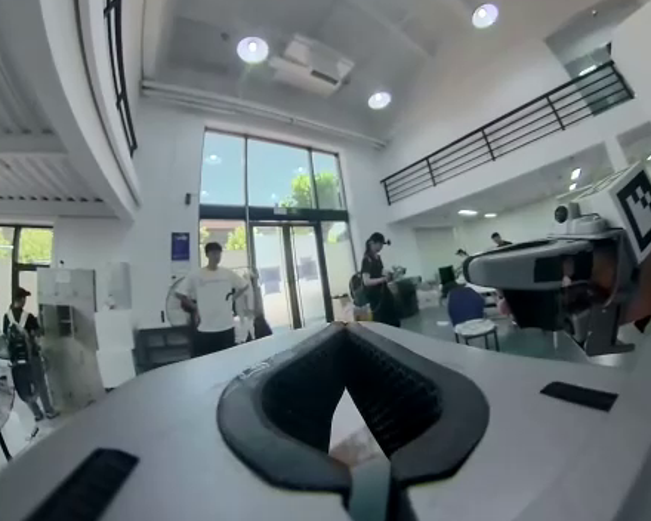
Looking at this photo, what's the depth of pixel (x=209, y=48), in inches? Roughly 116.5 inches.
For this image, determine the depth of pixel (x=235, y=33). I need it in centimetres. Pixel (x=235, y=33) sits about 277.8 centimetres away.
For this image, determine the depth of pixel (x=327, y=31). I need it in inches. Somewhere near 120.7 inches.
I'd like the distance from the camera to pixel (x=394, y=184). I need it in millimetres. That's 5865 millimetres.
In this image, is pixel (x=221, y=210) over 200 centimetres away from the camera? yes
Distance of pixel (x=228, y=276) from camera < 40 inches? no
